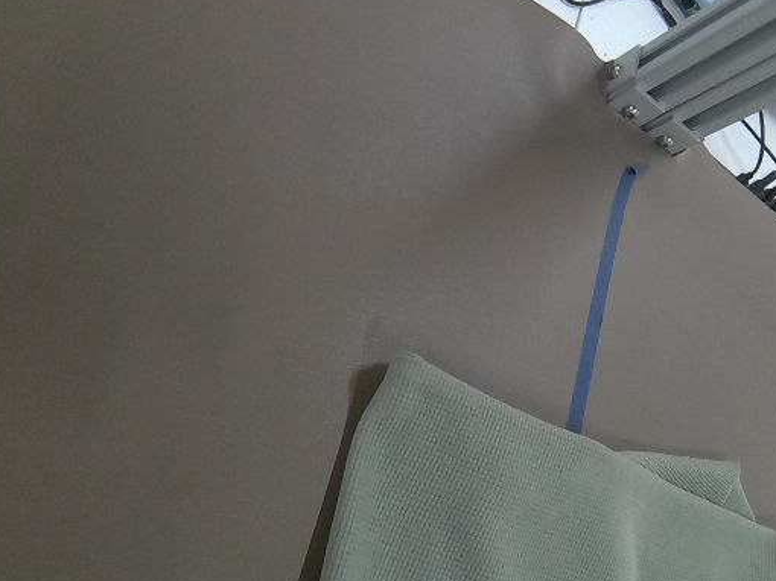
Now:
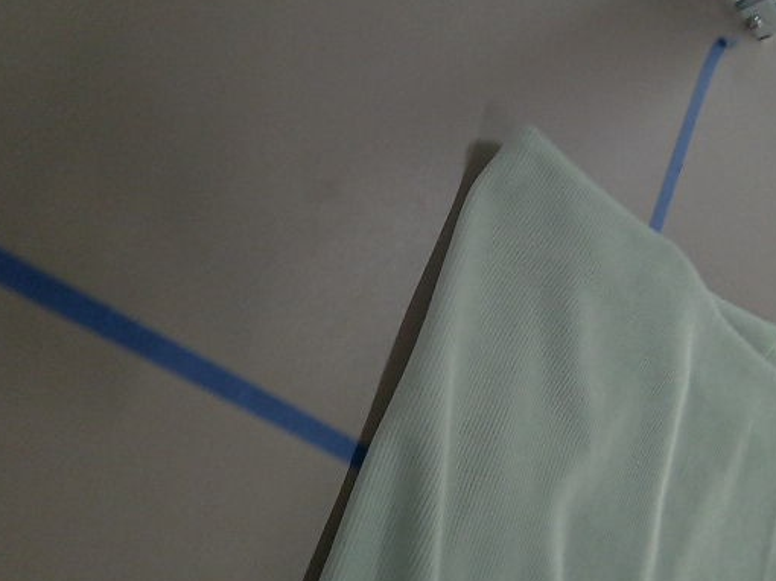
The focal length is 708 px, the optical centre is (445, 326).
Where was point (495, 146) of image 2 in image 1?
[380, 371]
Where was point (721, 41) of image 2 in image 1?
[631, 169]
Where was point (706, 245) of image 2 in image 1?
[641, 400]
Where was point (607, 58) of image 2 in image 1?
[499, 231]
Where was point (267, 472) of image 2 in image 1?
out of view
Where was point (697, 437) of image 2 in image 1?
out of view
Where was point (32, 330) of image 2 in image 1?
out of view
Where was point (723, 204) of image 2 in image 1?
[655, 347]
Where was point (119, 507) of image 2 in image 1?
out of view
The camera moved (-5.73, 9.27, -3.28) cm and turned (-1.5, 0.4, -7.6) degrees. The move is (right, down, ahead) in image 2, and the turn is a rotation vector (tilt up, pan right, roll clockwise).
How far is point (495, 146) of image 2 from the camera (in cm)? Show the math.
Match in image 1: (380, 371)
Lens distortion: small
Without the rotation = (380, 371) rotated by (1.5, -0.4, 7.6) degrees = (371, 343)
Shift in y = 343 − 146 = 197 px
Pixels from centre = 343 − 326 = 17 px
Depth = (focal length × move down − pixels from centre × move ahead) / shift = (708 × 9.27 − 17 × (-3.28)) / 197 = (6563.16 − (-55.76)) / 197 = 6618.92 / 197 = 33.6 cm
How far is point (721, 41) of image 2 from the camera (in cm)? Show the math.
Match in image 1: (631, 169)
Lens distortion: small
Without the rotation = (631, 169) rotated by (1.5, -0.4, 7.6) degrees = (647, 176)
Shift in y = 176 − 41 = 135 px
Pixels from centre = 176 − 326 = -150 px
Depth = (focal length × move down − pixels from centre × move ahead) / shift = (708 × 9.27 − (-150) × (-3.28)) / 135 = (6563.16 − 492) / 135 = 6071.16 / 135 = 45.0 cm
